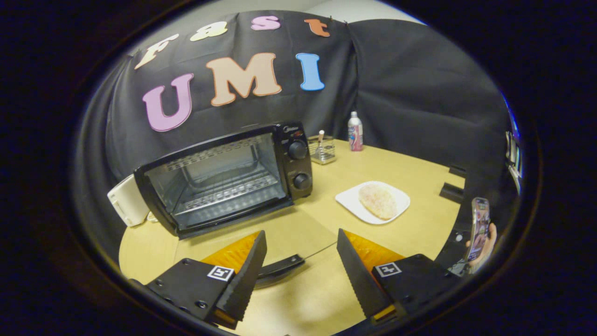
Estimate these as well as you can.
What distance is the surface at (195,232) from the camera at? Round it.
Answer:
24 cm
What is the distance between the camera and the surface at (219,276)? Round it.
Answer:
5 cm
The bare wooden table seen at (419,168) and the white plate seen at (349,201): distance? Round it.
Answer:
33 cm
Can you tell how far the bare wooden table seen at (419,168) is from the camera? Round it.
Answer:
41 cm
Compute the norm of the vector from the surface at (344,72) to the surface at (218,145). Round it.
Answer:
104 cm
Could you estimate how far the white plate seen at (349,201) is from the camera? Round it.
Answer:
32 cm
